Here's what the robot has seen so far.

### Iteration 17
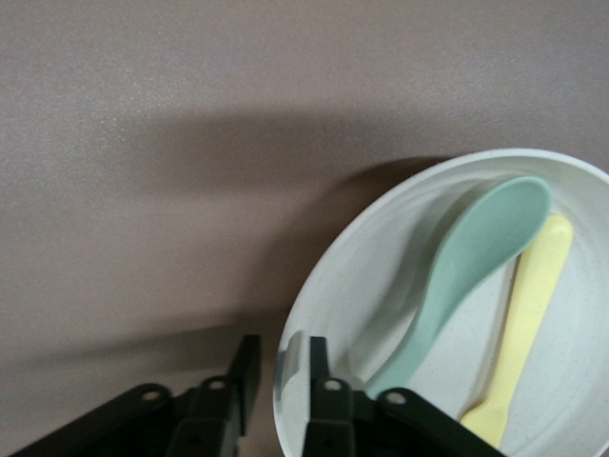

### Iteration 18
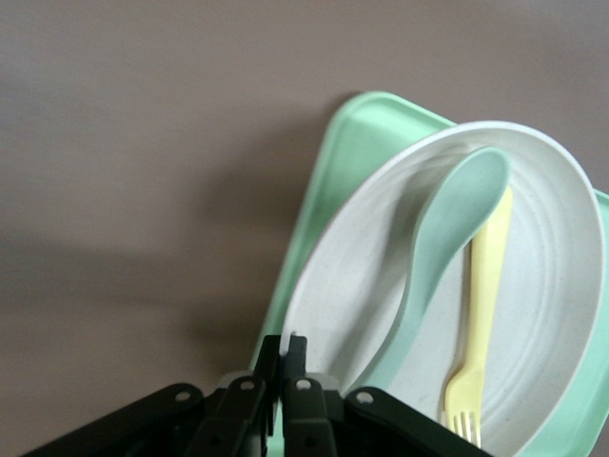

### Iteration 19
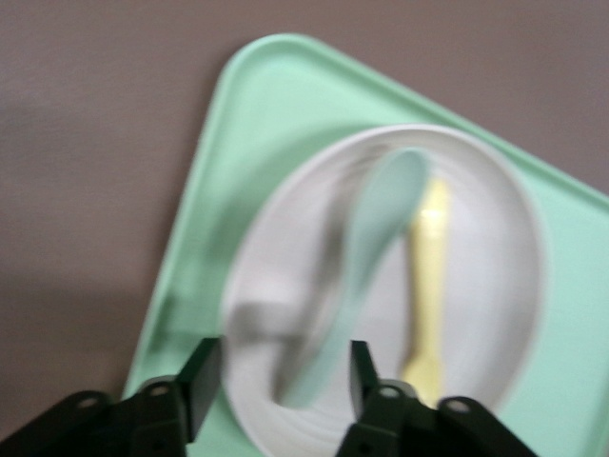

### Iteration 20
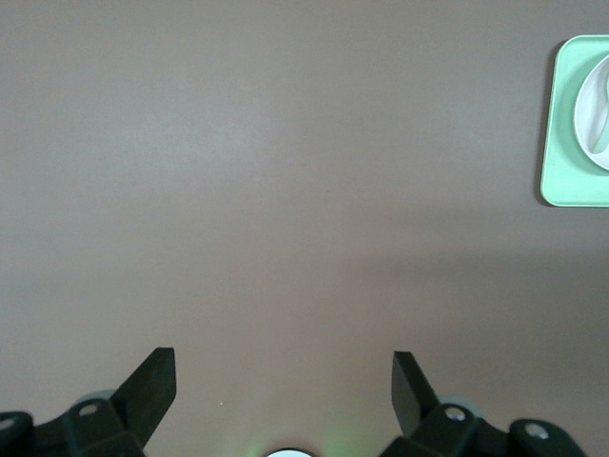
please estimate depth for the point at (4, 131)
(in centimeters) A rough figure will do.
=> From the viewpoint of this photo, the point at (4, 131) is 63 centimetres away.
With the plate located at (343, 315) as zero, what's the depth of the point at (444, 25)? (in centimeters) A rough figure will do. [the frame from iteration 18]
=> Seen from the camera, the point at (444, 25) lies further off than the plate located at (343, 315) by about 7 centimetres.
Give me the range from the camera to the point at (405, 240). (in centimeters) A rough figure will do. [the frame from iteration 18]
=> Along the camera's viewing axis, the point at (405, 240) is 17 centimetres out.
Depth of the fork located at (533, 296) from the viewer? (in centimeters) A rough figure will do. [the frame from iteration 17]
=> From where the picture was taken, the fork located at (533, 296) is about 18 centimetres away.
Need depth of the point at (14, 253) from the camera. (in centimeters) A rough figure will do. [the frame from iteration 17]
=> The point at (14, 253) has a depth from the camera of 14 centimetres.
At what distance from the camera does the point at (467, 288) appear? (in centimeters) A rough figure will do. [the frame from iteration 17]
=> The point at (467, 288) sits 17 centimetres from the camera.
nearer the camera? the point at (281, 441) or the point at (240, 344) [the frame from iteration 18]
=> Of the point at (281, 441) and the point at (240, 344), nearest the camera position is the point at (281, 441).
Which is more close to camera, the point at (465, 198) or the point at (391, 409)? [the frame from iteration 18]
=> From the camera's viewpoint, the closer of the point at (465, 198) and the point at (391, 409) is the point at (391, 409).
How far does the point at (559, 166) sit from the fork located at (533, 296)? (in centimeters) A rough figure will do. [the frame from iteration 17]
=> In the real scene, the fork located at (533, 296) and the point at (559, 166) are separated by 7 centimetres, point to point.
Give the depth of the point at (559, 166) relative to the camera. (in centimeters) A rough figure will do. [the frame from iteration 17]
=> The range from the camera to the point at (559, 166) is 15 centimetres.
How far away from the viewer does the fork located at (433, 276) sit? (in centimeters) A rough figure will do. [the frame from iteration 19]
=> In camera coordinates, the fork located at (433, 276) has a depth of 21 centimetres.
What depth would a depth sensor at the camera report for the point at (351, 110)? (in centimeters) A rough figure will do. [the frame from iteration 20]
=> The distance between the lens and the point at (351, 110) is 61 centimetres.
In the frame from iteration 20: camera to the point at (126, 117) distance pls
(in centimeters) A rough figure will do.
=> The z-distance from the camera to the point at (126, 117) is 62 centimetres.
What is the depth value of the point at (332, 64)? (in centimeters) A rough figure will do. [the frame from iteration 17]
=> The point at (332, 64) lies at roughly 15 centimetres from the camera.
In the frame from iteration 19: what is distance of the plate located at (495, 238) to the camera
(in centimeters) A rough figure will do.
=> Seen from the camera, the plate located at (495, 238) lies at a depth of 23 centimetres.
